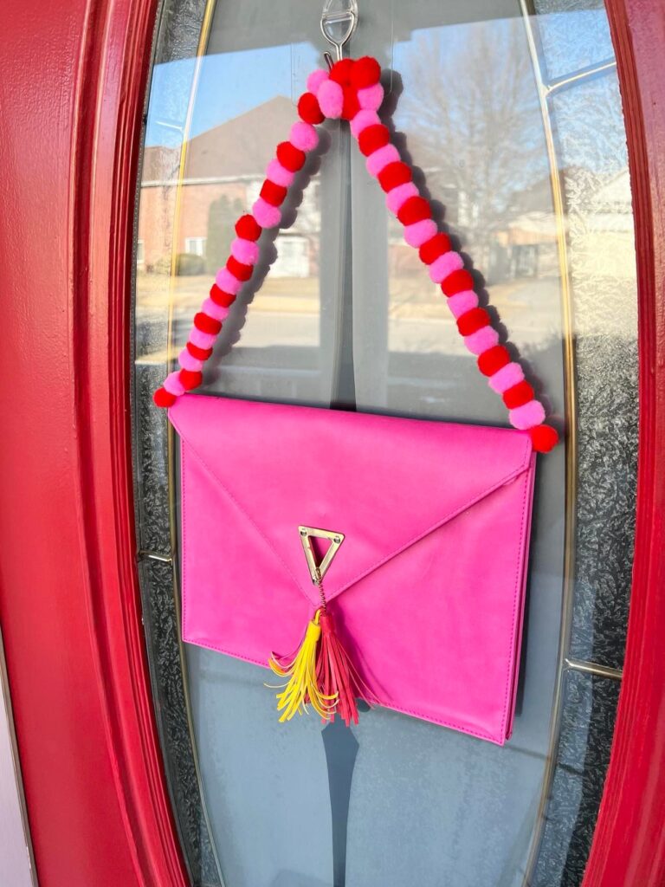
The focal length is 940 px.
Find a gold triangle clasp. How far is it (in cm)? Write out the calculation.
Location: (312, 554)
Opposite edges: (319, 529), (319, 585)
Size in pixels = 585 - 529 = 56 px
Physical size ~ 4.7 cm
Distance from the camera = focal length * physical size / size in pixels = 940 * 4.7 / 56 = 78.9 cm
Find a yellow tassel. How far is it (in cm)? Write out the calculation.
Location: (302, 677)
Opposite edges: (300, 713), (317, 611)
Size in pixels = sqrt((317 - 300)**2 + (713 - 611)**2) = 103 px
Physical size ~ 9.2 cm
Distance from the camera = focal length * physical size / size in pixels = 940 * 9.2 / 103 = 84.0 cm
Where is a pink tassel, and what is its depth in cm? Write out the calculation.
Location: (338, 674)
Opposite edges: (321, 611), (354, 723)
Size in pixels = sqrt((354 - 321)**2 + (723 - 611)**2) = 117 px
Physical size ~ 10.1 cm
Distance from the camera = focal length * physical size / size in pixels = 940 * 10.1 / 117 = 81.1 cm
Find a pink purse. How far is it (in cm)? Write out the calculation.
Location: (358, 501)
Opposite edges: (309, 80), (384, 702)
Size in pixels = sqrt((384 - 309)**2 + (702 - 80)**2) = 627 px
Physical size ~ 52.7 cm
Distance from the camera = focal length * physical size / size in pixels = 940 * 52.7 / 627 = 79.0 cm
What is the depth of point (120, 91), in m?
0.833
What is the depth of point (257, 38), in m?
0.799
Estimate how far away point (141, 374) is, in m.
0.908
